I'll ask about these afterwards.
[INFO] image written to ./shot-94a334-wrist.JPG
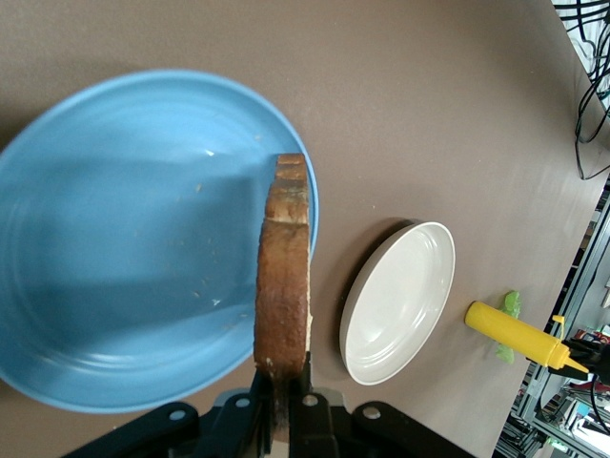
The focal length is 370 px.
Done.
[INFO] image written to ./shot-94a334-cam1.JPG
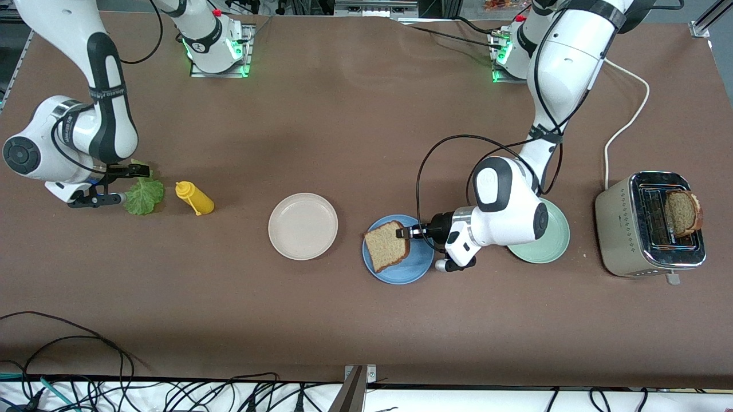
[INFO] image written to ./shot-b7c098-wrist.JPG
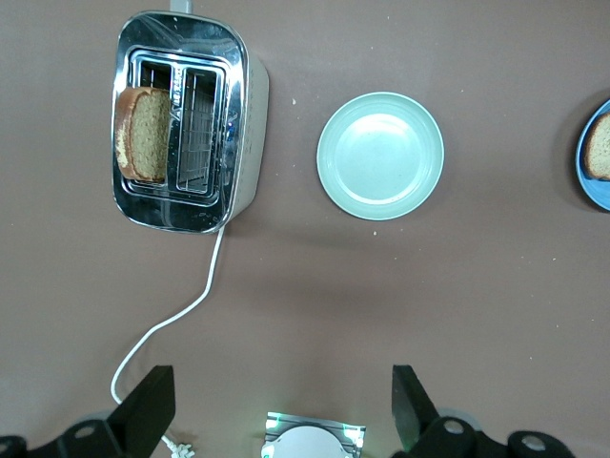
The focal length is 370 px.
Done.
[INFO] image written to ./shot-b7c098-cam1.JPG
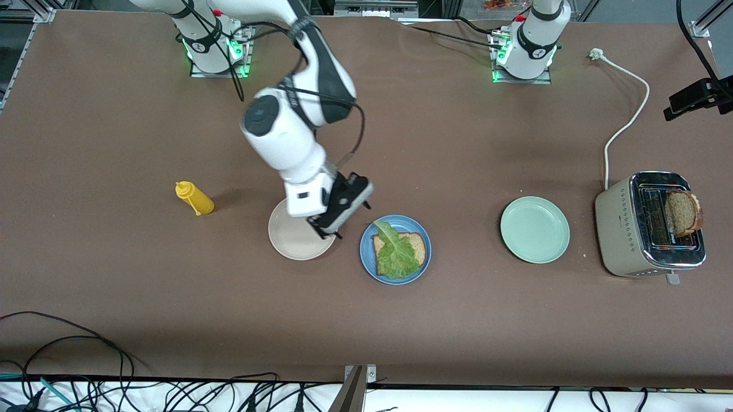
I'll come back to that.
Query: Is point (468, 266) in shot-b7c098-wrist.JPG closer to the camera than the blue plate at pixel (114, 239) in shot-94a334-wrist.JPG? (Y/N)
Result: N
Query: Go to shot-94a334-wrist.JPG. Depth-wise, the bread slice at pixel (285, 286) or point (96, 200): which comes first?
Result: The bread slice at pixel (285, 286)
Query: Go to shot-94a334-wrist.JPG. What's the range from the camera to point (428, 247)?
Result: 45.5 centimetres
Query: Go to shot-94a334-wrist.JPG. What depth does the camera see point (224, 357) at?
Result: 27.1 centimetres
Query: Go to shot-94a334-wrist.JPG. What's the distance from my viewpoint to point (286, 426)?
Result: 13.5 centimetres
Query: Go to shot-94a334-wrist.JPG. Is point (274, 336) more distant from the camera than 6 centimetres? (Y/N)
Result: Y
